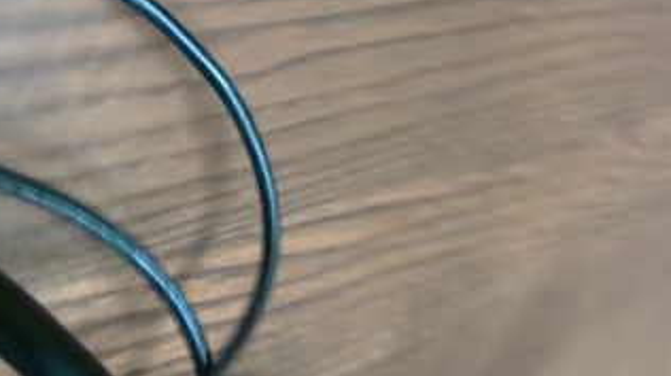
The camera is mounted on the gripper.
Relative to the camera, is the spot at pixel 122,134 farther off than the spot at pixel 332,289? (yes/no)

No.

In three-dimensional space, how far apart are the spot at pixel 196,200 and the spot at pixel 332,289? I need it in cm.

7.5

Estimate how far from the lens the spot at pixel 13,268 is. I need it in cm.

15.3

